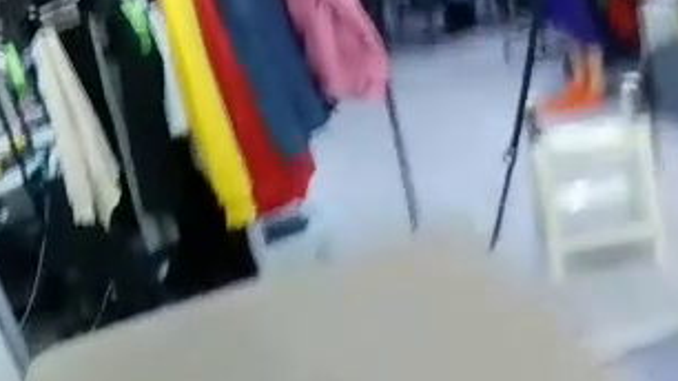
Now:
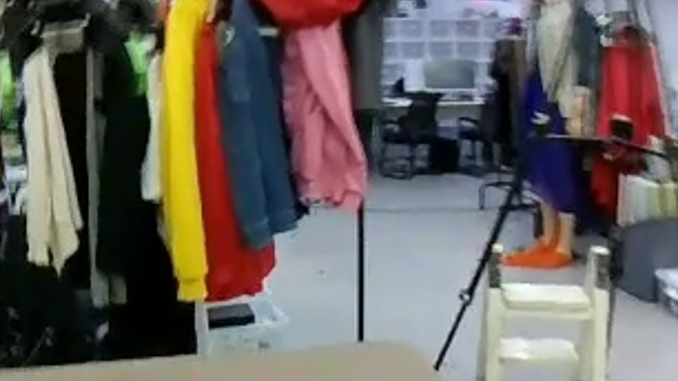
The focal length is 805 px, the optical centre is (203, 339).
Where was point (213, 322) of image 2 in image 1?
[269, 235]
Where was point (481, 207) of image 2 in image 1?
[507, 62]
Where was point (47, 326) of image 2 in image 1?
[109, 280]
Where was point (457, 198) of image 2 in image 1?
[482, 58]
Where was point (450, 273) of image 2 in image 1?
[491, 134]
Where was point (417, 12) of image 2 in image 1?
out of view
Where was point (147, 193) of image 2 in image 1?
[175, 131]
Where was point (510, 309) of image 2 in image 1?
[556, 161]
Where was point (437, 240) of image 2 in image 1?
[471, 102]
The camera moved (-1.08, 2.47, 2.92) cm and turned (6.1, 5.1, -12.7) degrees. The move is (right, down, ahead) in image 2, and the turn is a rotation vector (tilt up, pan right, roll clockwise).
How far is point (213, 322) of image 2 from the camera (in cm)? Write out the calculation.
In image 1: (269, 235)
Lens distortion: small
Corrected for the turn = (269, 235) rotated by (-6.1, -5.1, 12.7) degrees = (209, 330)
Disparity in y = 330 - 322 = 8 px, too small to triangulate
Estimated depth ≈ 365.4 cm
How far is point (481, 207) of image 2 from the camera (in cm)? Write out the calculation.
In image 1: (507, 62)
Lens distortion: too large to triangulate
Estimated depth ≈ 543.4 cm
